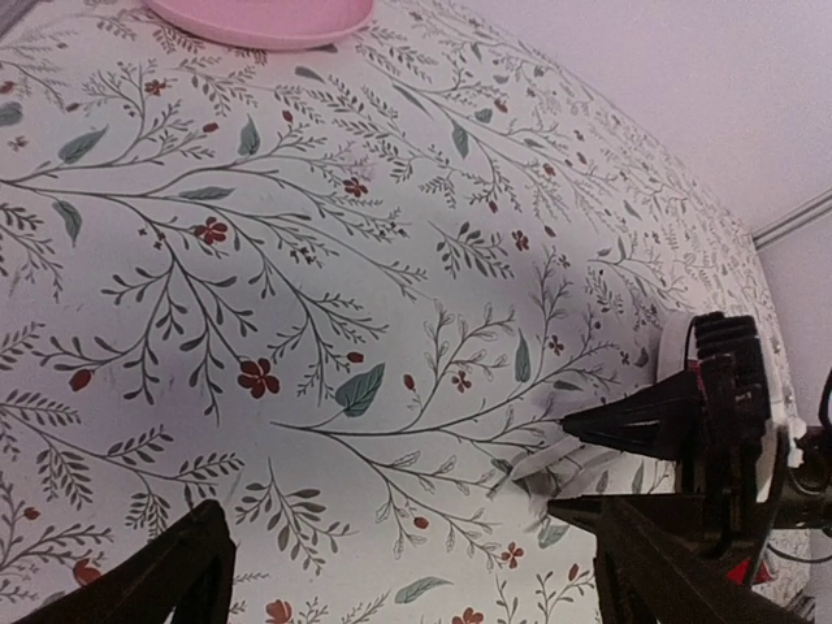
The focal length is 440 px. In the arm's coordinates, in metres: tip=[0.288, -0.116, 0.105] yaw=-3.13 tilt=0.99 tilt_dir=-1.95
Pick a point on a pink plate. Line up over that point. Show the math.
Pink plate: at (325, 20)
Going straight down, the gripper lands at: (298, 513)
Gap right in the picture: about -0.027 m (measured parallel to the ground, though from here the point appears right of the landing spot)
Gap up in the picture: about 0.331 m
Picture right, in the arm's axes = (cos(yaw), sin(yaw)) = (cos(-3.13), sin(-3.13)) = (-1.000, -0.012)
Picture up, in the arm's axes = (-sin(yaw), cos(yaw)) = (0.012, -1.000)
Move = gap right * picture right + gap up * picture up = -0.027 * (-1.000, -0.012) + 0.331 * (0.012, -1.000) = (0.031, -0.331) m
Target = tip + move = (0.288, -0.116) + (0.031, -0.331) = (0.319, -0.447) m
Length of the move = sqrt(0.031^2 + (-0.331)^2) = 0.332 m
Lined up to begin with (within 0.02 m)? 0.332 >= 0.02, so no
